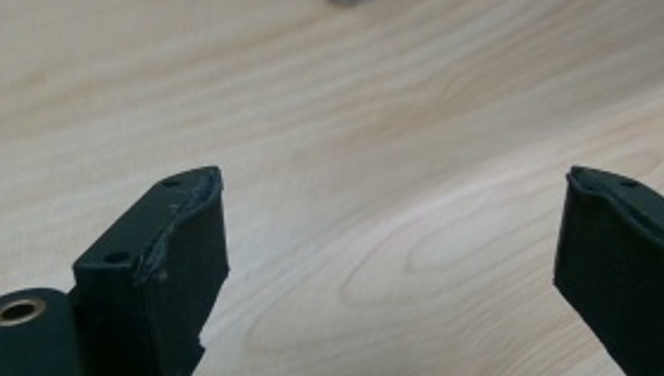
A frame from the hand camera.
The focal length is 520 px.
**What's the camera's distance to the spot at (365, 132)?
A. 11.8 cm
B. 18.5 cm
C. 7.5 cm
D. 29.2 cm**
B.

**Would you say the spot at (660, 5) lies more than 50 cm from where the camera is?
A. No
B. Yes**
A.

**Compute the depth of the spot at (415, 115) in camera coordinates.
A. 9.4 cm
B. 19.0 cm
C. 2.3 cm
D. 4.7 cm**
B.

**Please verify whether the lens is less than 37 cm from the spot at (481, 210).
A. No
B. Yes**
B.

